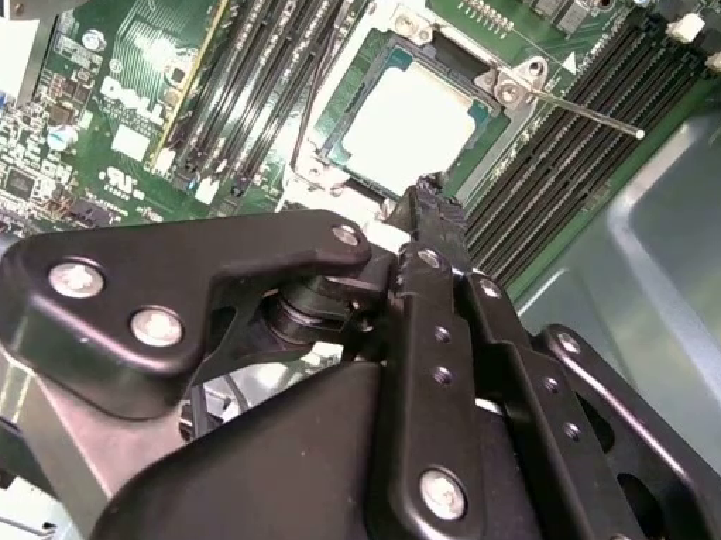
1. Depth reading at the point at (701, 137) (m)? Answer in JSON.
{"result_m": 0.211}
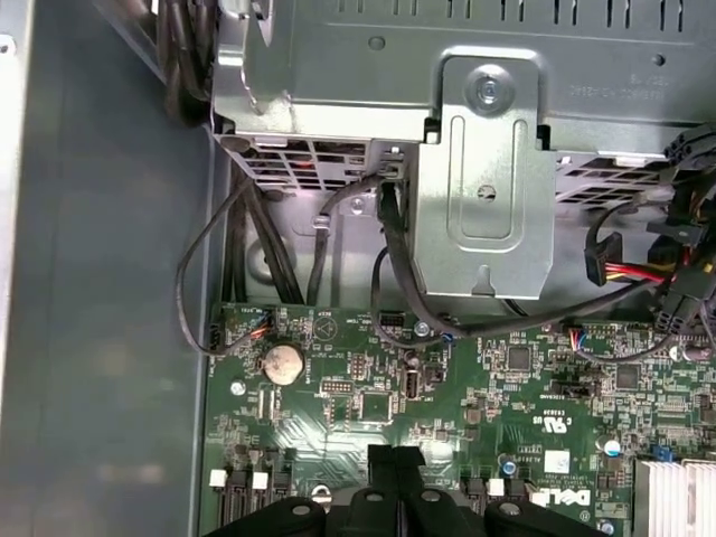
2. Depth reading at the point at (75, 412) (m)? Answer in JSON.
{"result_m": 0.126}
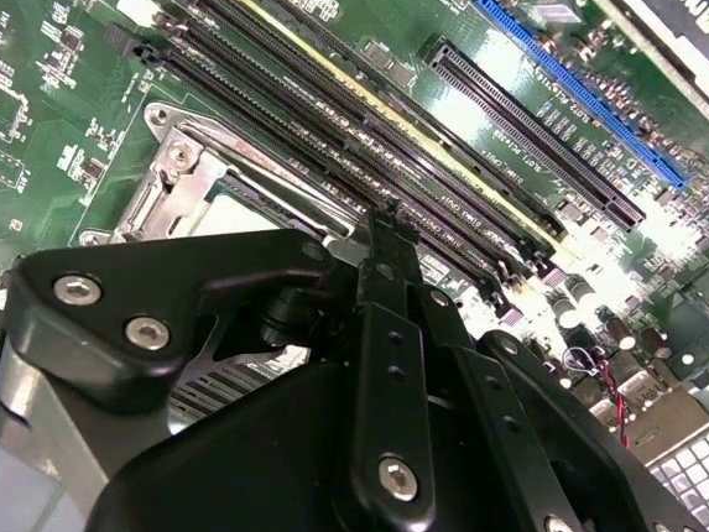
3. Depth reading at the point at (460, 92) (m)? Answer in JSON.
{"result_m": 0.152}
